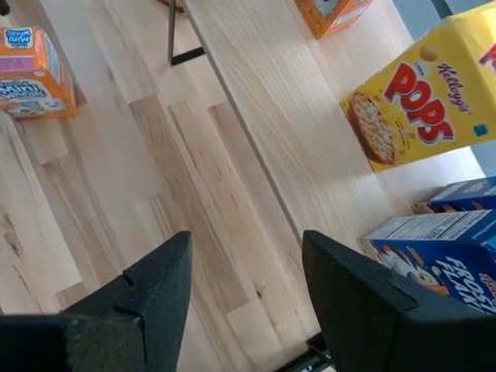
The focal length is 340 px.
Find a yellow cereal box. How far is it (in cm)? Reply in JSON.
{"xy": [456, 94], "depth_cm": 20.2}
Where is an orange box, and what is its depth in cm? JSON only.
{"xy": [18, 75], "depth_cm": 29.6}
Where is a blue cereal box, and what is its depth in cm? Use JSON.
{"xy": [469, 253], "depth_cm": 18.3}
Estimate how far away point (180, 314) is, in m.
0.088
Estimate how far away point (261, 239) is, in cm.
42.5
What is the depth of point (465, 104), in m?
0.198
